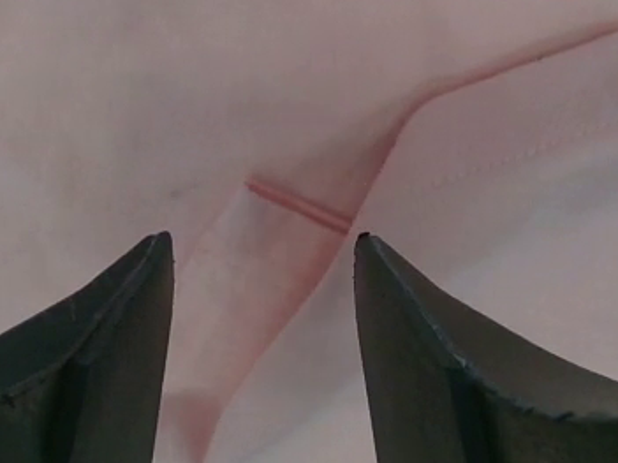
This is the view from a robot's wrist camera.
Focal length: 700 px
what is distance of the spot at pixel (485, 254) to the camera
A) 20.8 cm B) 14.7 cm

A

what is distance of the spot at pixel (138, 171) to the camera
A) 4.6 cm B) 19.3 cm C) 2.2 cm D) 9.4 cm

B

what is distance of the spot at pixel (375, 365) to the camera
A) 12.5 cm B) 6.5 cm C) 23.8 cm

A

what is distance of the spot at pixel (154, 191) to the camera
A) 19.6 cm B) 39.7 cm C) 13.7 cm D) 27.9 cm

A

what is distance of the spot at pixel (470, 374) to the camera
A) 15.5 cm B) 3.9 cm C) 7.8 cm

C

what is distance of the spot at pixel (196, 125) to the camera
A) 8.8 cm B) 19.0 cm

B

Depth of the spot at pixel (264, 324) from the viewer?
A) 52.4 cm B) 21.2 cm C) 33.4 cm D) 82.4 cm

B

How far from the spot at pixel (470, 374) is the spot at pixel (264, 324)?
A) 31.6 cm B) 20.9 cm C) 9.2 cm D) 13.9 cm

D

